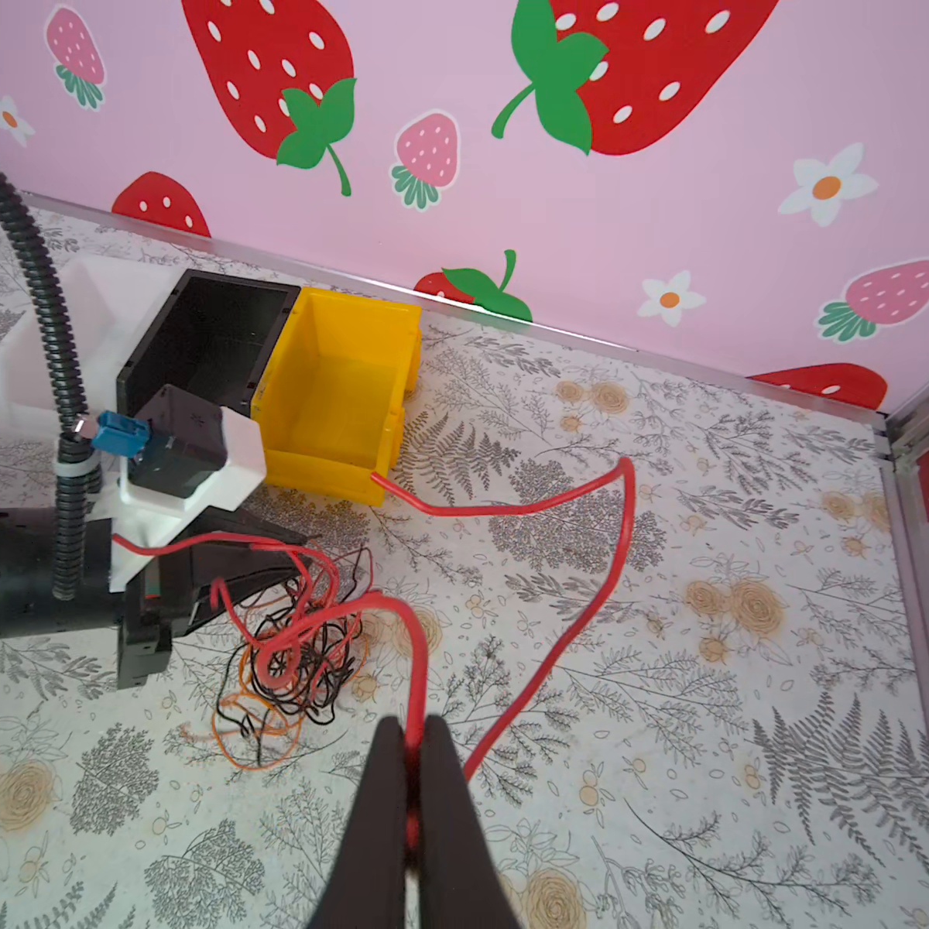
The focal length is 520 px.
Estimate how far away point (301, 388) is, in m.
0.519
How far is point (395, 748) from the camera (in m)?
0.083
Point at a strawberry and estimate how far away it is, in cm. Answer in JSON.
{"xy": [620, 79], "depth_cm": 42.2}
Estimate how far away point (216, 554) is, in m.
0.270
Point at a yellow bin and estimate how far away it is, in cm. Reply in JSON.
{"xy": [347, 356], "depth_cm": 55.6}
